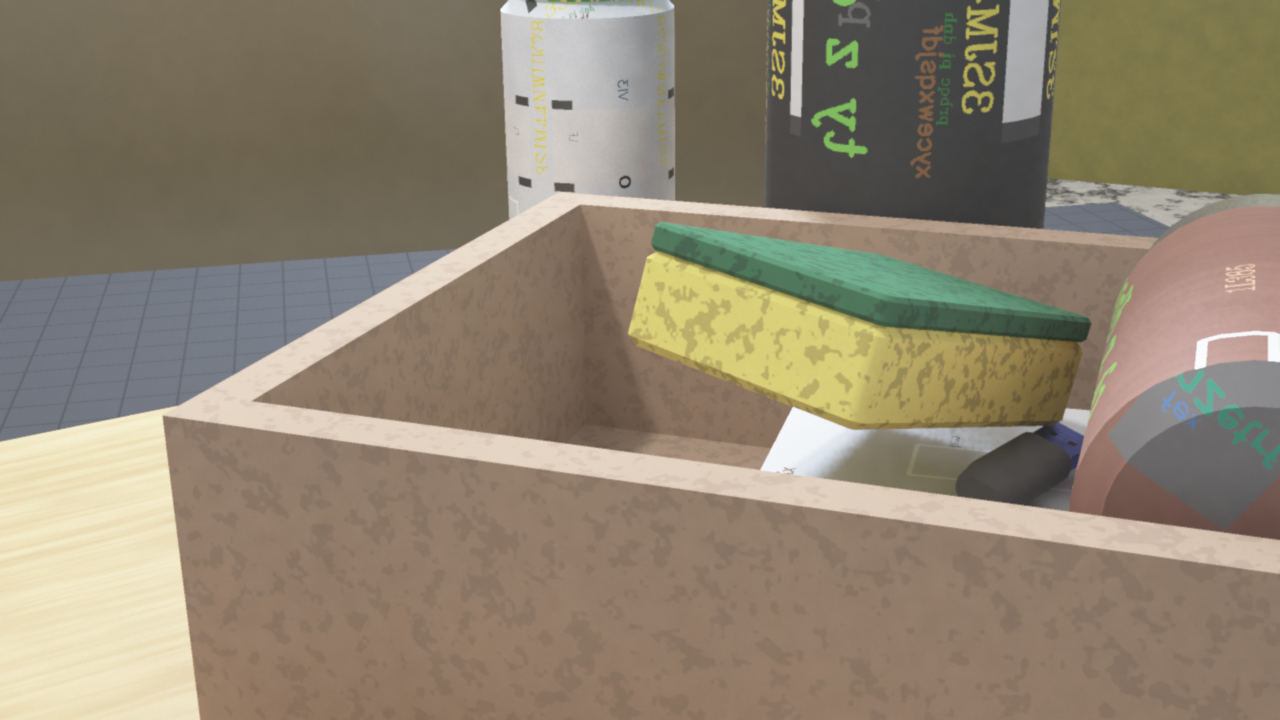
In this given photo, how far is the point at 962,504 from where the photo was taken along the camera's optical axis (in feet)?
0.87

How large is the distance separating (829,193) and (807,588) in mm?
211

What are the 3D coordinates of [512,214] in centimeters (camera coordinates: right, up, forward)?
(-4.6, 5.3, 56.2)

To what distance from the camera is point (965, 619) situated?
0.860 ft

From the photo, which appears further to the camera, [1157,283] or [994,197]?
[994,197]

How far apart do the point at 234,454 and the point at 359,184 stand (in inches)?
20.89

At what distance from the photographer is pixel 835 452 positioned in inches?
14.96

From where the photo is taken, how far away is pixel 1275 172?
349.8 centimetres

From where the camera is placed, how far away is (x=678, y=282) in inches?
12.73

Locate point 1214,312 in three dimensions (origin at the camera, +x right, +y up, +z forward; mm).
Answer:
(107, 9, 290)

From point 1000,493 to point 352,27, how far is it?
54.5cm

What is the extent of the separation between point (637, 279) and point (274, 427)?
0.614 ft

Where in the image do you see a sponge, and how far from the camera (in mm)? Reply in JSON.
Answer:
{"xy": [855, 333], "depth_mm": 296}

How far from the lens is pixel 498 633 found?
29.8cm

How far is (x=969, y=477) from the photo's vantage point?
34.5 cm

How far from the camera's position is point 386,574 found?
0.994 ft

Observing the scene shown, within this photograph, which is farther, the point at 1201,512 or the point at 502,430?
the point at 502,430

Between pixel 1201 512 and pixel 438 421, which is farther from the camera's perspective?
pixel 438 421
